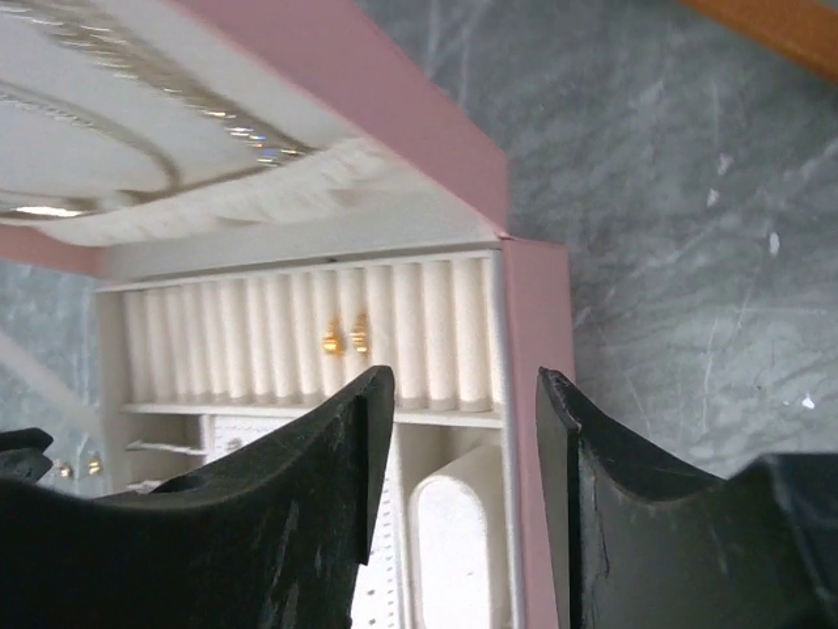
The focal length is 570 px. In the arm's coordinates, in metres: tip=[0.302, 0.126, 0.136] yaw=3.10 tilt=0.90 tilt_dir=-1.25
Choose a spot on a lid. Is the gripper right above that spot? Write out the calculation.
Lid: at (157, 125)
Where the gripper would land: (589, 339)
Offset right in the picture ≈ -0.088 m
Offset up in the picture ≈ 0.072 m
Picture right, in the arm's axes = (cos(yaw), sin(yaw)) = (cos(3.10), sin(3.10)) = (-0.999, 0.042)
Picture up, in the arm's axes = (-sin(yaw), cos(yaw)) = (-0.042, -0.999)
Move = offset right × picture right + offset up × picture up = -0.088 × (-0.999, 0.042) + 0.072 × (-0.042, -0.999) = (0.085, -0.076) m
New position = tip + move = (0.302, 0.126) + (0.085, -0.076) = (0.387, 0.050) m
Distance to move = √(0.085² + (-0.076)²) = 0.114 m
Lined up (within 0.02 m)? 0.114 ≥ 0.02, so no
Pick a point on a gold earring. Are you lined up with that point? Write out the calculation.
Gold earring: at (334, 341)
Where the gripper would land: (589, 339)
Offset right in the picture ≈ -0.092 m
Offset up in the picture ≈ 0.002 m
Picture right, in the arm's axes = (cos(yaw), sin(yaw)) = (cos(3.10), sin(3.10)) = (-0.999, 0.042)
Picture up, in the arm's axes = (-sin(yaw), cos(yaw)) = (-0.042, -0.999)
Move = offset right × picture right + offset up × picture up = -0.092 × (-0.999, 0.042) + 0.002 × (-0.042, -0.999) = (0.092, -0.006) m
New position = tip + move = (0.302, 0.126) + (0.092, -0.006) = (0.394, 0.120) m
Distance to move = √(0.092² + (-0.006)²) = 0.092 m
Lined up (within 0.02 m)? 0.092 ≥ 0.02, so no
